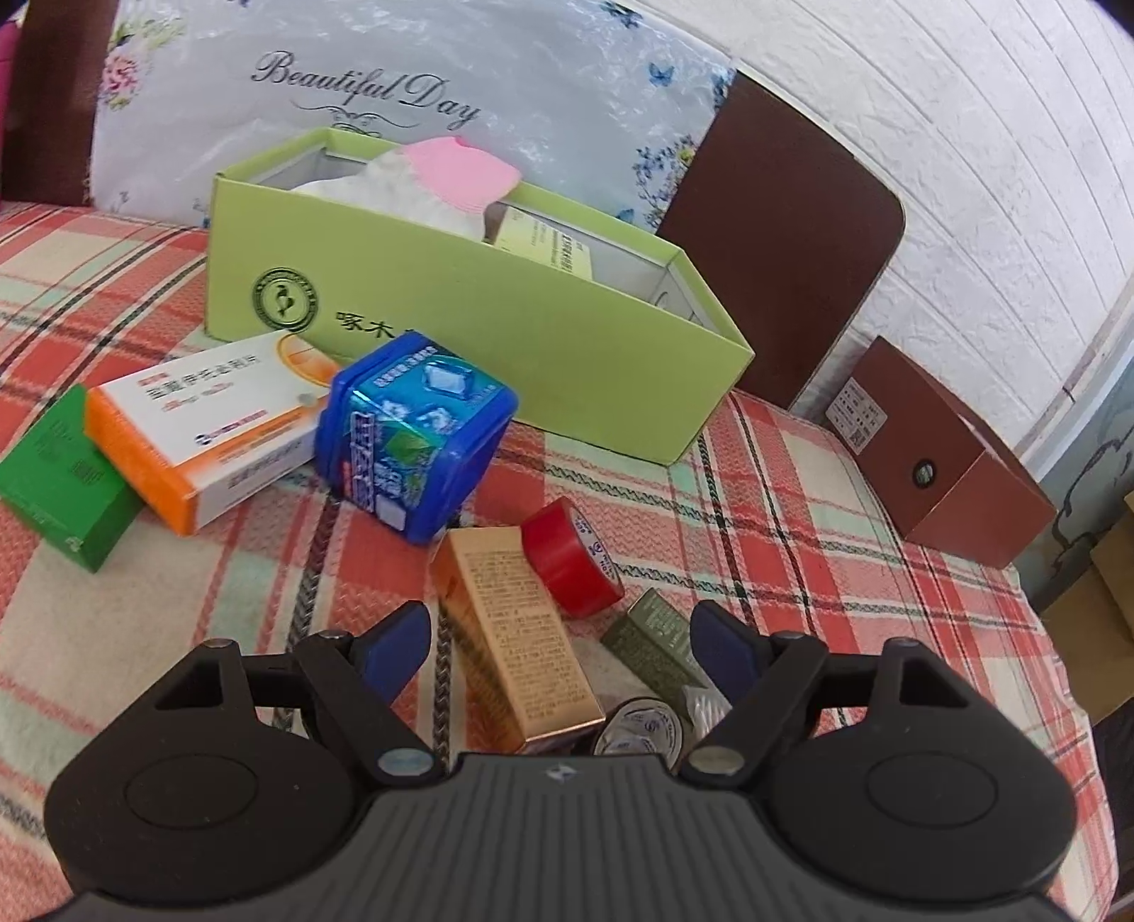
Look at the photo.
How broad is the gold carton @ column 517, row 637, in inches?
1.4 in
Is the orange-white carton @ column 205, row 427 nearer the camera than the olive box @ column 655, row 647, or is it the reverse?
the orange-white carton
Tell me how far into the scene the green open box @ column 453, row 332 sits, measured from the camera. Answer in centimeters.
23.6 cm
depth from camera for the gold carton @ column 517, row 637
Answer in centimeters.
16.4 cm
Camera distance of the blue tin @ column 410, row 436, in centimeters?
16.7 cm
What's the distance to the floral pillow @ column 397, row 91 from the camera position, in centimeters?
27.3 cm
